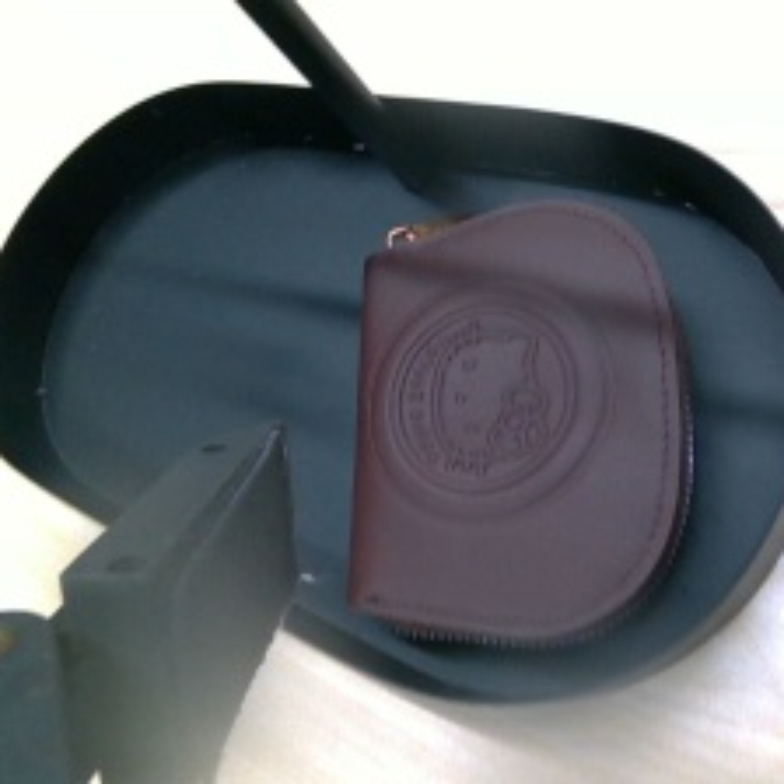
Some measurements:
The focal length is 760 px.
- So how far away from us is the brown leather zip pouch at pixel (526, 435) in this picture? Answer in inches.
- 7.0 inches
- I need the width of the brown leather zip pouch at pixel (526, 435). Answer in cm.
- 8.2 centimetres
